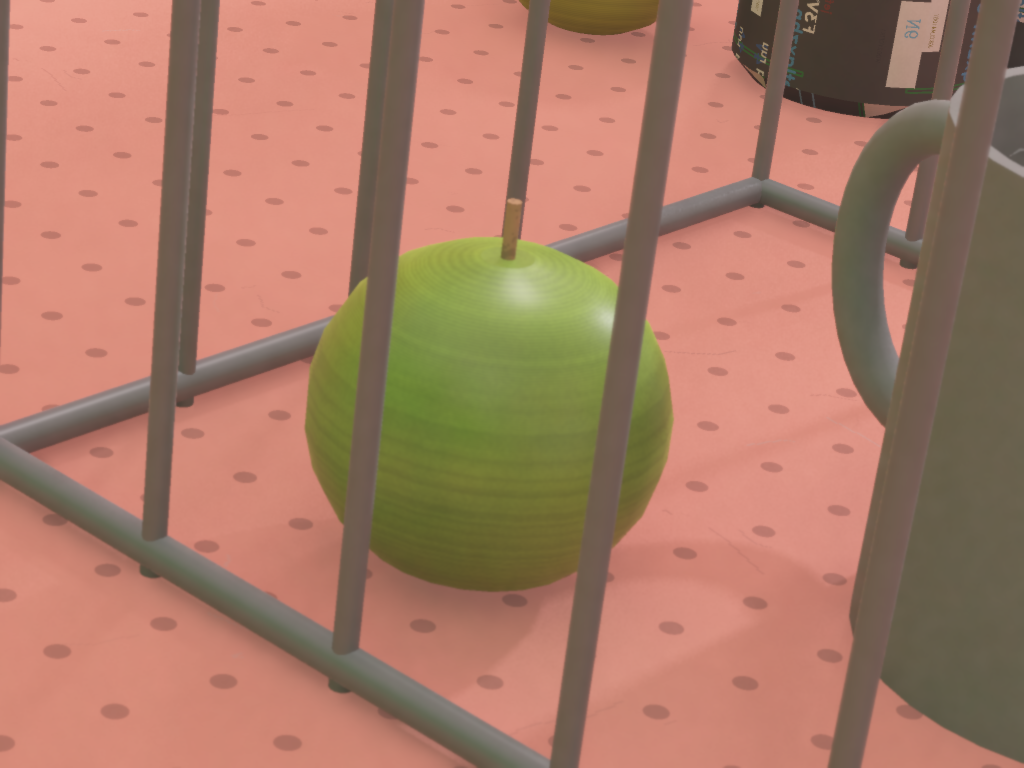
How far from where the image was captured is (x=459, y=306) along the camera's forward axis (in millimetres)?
404

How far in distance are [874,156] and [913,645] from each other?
9.6 centimetres

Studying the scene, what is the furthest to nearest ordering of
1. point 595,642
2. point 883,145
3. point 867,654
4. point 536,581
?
1. point 883,145
2. point 536,581
3. point 595,642
4. point 867,654

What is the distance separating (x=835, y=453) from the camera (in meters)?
0.497

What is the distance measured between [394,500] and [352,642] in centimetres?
2.5

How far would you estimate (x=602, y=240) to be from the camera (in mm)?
570

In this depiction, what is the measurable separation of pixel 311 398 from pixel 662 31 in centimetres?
12.2

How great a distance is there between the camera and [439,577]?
1.364 feet

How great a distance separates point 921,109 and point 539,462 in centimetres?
10.3

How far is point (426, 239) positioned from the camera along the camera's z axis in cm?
57.5

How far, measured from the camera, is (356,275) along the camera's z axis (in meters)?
0.509

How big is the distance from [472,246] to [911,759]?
0.112m

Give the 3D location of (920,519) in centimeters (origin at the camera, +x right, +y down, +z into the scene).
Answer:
(6.7, 2.2, 40.5)

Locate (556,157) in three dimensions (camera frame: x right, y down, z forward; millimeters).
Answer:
(11, -58, 635)

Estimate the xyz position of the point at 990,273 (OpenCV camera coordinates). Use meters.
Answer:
(0.074, -0.017, 0.382)

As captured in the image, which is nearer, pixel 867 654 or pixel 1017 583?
pixel 867 654

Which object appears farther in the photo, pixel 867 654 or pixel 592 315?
pixel 592 315

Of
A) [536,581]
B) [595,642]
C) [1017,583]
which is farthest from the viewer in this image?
[536,581]

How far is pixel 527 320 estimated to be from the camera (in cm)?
40.2

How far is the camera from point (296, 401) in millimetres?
490

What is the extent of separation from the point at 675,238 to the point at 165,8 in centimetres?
19.6

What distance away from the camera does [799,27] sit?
0.684m

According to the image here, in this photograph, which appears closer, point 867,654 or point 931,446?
point 867,654
